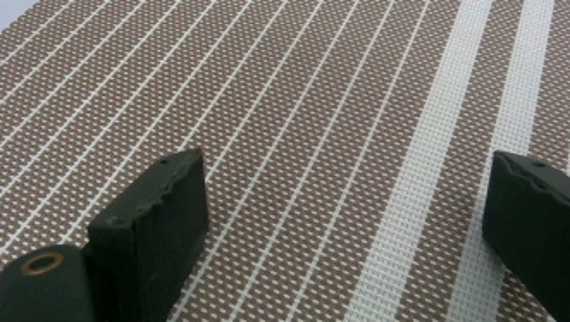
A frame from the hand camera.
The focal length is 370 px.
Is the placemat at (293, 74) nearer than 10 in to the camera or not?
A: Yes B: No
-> A
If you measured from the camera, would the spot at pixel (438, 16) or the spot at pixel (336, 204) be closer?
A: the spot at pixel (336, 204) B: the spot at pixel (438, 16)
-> A
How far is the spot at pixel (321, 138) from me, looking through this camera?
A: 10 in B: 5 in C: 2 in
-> B
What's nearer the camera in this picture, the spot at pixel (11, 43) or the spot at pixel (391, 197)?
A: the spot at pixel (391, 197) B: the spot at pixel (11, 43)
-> A
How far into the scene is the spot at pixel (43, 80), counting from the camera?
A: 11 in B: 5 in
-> B
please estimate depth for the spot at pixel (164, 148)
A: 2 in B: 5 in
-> B
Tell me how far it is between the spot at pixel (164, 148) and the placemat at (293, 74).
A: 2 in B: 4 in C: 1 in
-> A
